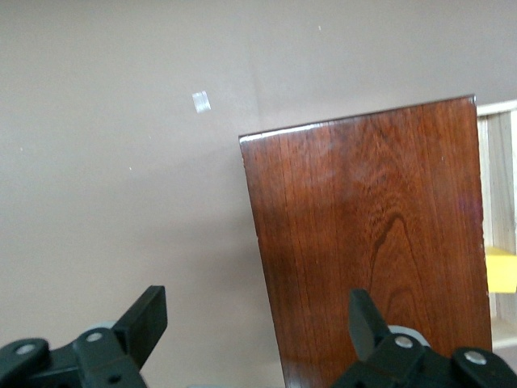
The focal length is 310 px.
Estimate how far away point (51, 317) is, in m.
0.57
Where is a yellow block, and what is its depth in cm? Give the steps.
Location: (502, 263)
Opposite edges: (501, 250), (501, 292)
Apparent span = 292 - 250 = 42 px
Real span ≈ 5.4 cm
Depth = focal length * real span / apparent span = 310 * 5.4 / 42 = 39.9 cm
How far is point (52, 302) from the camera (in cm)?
56.6
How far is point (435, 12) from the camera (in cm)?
50.9
